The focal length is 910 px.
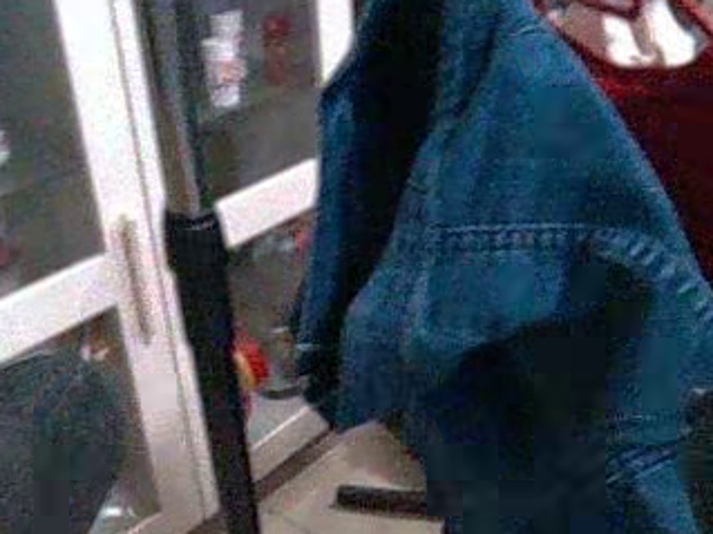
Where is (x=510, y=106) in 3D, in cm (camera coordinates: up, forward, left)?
(6.5, 38.1, -6.3)

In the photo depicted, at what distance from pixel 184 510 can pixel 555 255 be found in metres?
0.879

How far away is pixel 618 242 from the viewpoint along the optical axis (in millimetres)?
359

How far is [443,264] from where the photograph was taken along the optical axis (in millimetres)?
393

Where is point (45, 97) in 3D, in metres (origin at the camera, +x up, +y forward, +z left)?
(0.164, 0.897, 0.302)

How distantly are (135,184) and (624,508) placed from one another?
679 mm

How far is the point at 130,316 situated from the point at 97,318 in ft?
0.118

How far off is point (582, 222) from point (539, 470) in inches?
5.45

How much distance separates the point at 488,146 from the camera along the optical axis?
385 mm

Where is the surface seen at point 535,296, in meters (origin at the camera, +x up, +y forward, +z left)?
(-0.012, 0.379, -0.073)

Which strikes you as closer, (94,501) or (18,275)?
(94,501)

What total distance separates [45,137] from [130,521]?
1.581 feet

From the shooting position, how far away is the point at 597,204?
0.366 meters

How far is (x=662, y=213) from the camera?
351 millimetres

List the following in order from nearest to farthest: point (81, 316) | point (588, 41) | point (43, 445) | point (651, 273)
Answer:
point (43, 445), point (651, 273), point (588, 41), point (81, 316)

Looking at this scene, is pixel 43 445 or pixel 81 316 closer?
pixel 43 445

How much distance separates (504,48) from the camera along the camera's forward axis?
1.272ft

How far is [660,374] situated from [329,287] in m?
0.192

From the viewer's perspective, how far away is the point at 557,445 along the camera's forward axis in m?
0.420

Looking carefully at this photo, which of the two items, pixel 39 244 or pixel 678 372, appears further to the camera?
pixel 39 244

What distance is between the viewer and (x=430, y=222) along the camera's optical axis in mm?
399

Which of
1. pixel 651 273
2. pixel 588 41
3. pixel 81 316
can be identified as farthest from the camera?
pixel 81 316

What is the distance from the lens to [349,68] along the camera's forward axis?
0.468m
